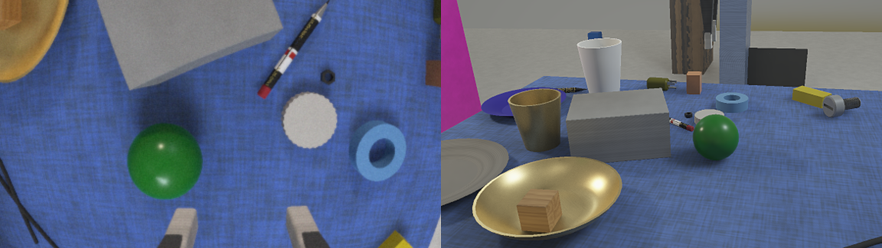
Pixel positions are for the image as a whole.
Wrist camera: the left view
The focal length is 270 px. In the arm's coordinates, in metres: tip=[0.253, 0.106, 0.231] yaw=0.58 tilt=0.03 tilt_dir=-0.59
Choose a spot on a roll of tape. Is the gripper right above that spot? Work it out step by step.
Roll of tape: at (386, 160)
Where the gripper would land: (238, 131)
Offset right in the picture ≈ 0.156 m
Offset up in the picture ≈ -0.030 m
Picture right, in the arm's axes = (cos(yaw), sin(yaw)) = (cos(0.58), sin(0.58)) = (0.836, 0.548)
Picture up, in the arm's axes = (-sin(yaw), cos(yaw)) = (-0.548, 0.836)
Move = offset right · picture right + offset up · picture up = 0.156 · (0.836, 0.548) + (-0.030) · (-0.548, 0.836) = (0.147, 0.060) m
New position = tip + move = (0.253, 0.106) + (0.147, 0.060) = (0.400, 0.166) m
Distance to move = √(0.147² + 0.060²) = 0.159 m
Lined up (within 0.02 m)? 0.159 ≥ 0.02, so no
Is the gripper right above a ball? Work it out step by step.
Ball: at (165, 161)
Where the gripper would land: (238, 131)
Offset right in the picture ≈ -0.055 m
Offset up in the picture ≈ -0.006 m
Picture right, in the arm's axes = (cos(yaw), sin(yaw)) = (cos(0.58), sin(0.58)) = (0.836, 0.548)
Picture up, in the arm's axes = (-sin(yaw), cos(yaw)) = (-0.548, 0.836)
Move = offset right · picture right + offset up · picture up = -0.055 · (0.836, 0.548) + (-0.006) · (-0.548, 0.836) = (-0.043, -0.035) m
New position = tip + move = (0.253, 0.106) + (-0.043, -0.035) = (0.210, 0.071) m
Distance to move = √((-0.043)² + (-0.035)²) = 0.055 m
Lined up (within 0.02 m)? 0.055 ≥ 0.02, so no
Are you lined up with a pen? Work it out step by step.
Pen: at (291, 52)
Where the gripper would land: (238, 131)
Offset right in the picture ≈ 0.048 m
Offset up in the picture ≈ 0.075 m
Picture right, in the arm's axes = (cos(yaw), sin(yaw)) = (cos(0.58), sin(0.58)) = (0.836, 0.548)
Picture up, in the arm's axes = (-sin(yaw), cos(yaw)) = (-0.548, 0.836)
Move = offset right · picture right + offset up · picture up = 0.048 · (0.836, 0.548) + 0.075 · (-0.548, 0.836) = (-0.001, 0.089) m
New position = tip + move = (0.253, 0.106) + (-0.001, 0.089) = (0.252, 0.195) m
Distance to move = √((-0.001)² + 0.089²) = 0.089 m
Lined up (within 0.02 m)? 0.089 ≥ 0.02, so no
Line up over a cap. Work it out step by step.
Cap: at (309, 120)
Where the gripper would land: (238, 131)
Offset right in the picture ≈ 0.065 m
Offset up in the picture ≈ 0.014 m
Picture right, in the arm's axes = (cos(yaw), sin(yaw)) = (cos(0.58), sin(0.58)) = (0.836, 0.548)
Picture up, in the arm's axes = (-sin(yaw), cos(yaw)) = (-0.548, 0.836)
Move = offset right · picture right + offset up · picture up = 0.065 · (0.836, 0.548) + 0.014 · (-0.548, 0.836) = (0.047, 0.047) m
New position = tip + move = (0.253, 0.106) + (0.047, 0.047) = (0.300, 0.153) m
Distance to move = √(0.047² + 0.047²) = 0.066 m
Lined up before the move (within 0.02 m)? 0.066 ≥ 0.02, so no
